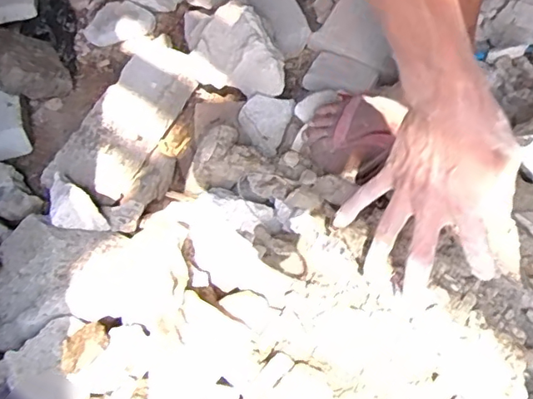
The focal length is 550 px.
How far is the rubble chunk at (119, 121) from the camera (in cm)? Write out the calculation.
Edges: (42, 184), (196, 82)
Actual size ≈ 26.8 cm
Apparent size = √((196 - 42)² + (184 - 82)²) = 185 px
Distance from the camera = focal length × actual size / apparent size = 550 × 26.8 / 185 = 79.7 cm
